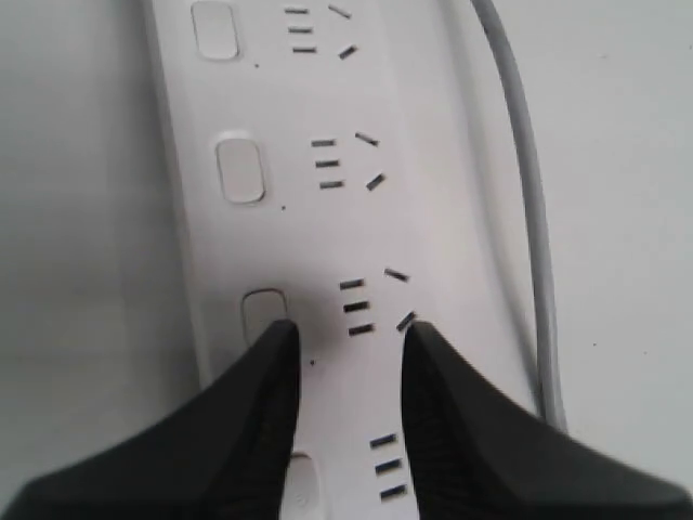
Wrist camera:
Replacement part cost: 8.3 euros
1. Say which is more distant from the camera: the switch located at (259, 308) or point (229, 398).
The switch located at (259, 308).
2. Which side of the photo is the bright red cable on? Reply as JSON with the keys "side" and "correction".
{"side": "right", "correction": "The cable is grey, not bright red."}
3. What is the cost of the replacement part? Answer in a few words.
8.3 euros
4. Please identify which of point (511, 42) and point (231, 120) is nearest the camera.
Point (231, 120).
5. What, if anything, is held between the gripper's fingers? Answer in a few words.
Nothing, the fingers are open
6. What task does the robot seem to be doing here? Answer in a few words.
Probably using a power strip
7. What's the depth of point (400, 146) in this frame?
0.166 m.
